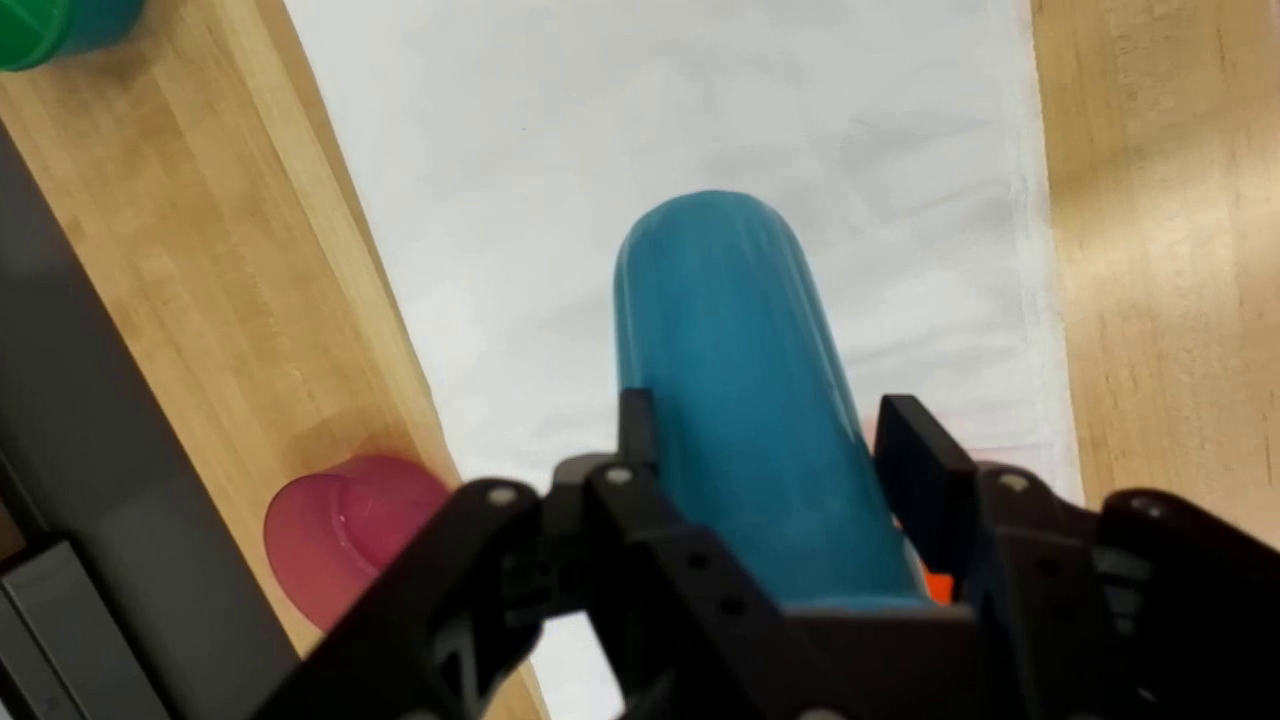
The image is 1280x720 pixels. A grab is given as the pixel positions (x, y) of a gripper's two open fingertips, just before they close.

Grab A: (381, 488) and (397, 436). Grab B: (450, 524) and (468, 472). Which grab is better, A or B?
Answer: A

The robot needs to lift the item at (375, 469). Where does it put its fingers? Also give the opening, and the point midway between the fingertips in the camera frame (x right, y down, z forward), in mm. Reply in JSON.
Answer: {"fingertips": [[388, 498], [403, 434]], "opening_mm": 49, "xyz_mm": [-145, 63, 434]}

